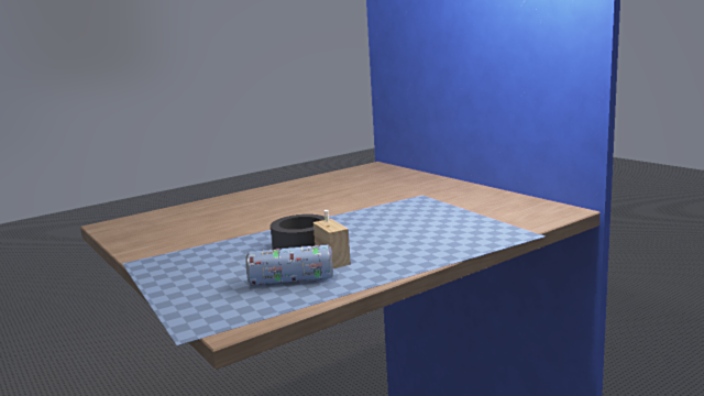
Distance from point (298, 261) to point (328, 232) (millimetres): 81
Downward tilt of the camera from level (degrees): 15
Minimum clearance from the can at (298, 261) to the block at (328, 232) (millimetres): 7
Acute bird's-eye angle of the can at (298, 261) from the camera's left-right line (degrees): 4
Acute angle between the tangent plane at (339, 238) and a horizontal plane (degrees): 90
